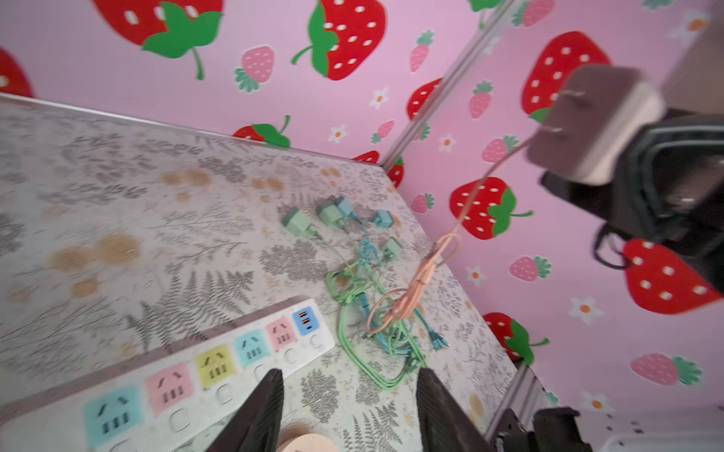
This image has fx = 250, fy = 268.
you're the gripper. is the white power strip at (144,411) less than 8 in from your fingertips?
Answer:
No.
